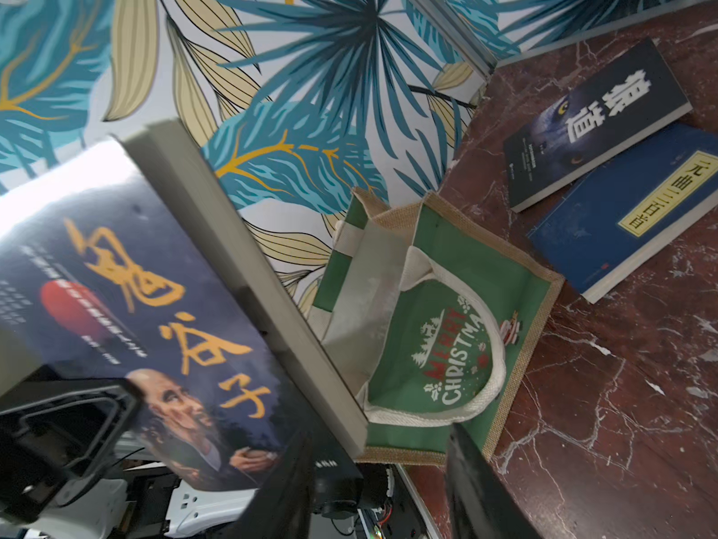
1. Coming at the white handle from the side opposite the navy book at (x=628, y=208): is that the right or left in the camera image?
left
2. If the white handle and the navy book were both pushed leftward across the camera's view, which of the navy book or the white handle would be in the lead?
the white handle
